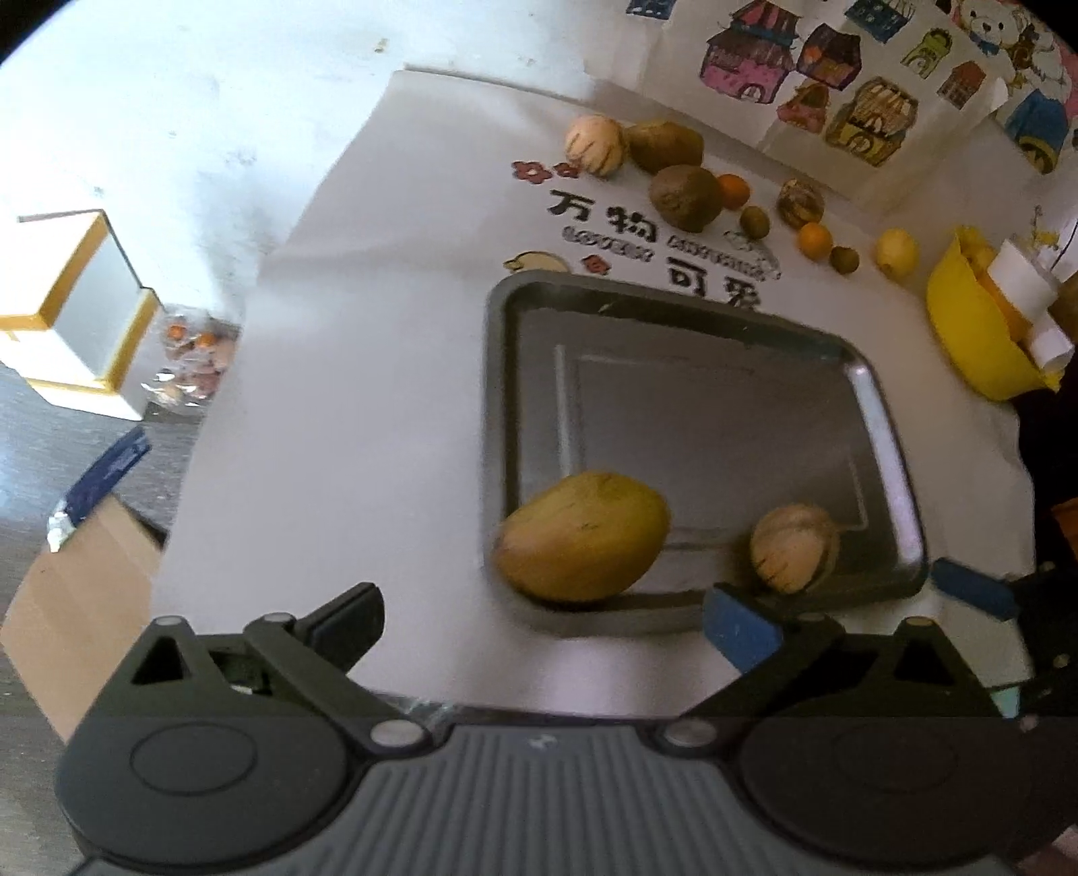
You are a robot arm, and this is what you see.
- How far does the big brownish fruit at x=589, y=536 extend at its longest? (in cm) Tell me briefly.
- 7.2 cm or so.
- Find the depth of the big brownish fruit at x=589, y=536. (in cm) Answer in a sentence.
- It's 19.0 cm away.
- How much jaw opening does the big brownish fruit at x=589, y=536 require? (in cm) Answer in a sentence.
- I'd say 5.2 cm.
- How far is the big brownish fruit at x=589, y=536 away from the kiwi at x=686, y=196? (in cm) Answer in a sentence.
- I get 27.3 cm.
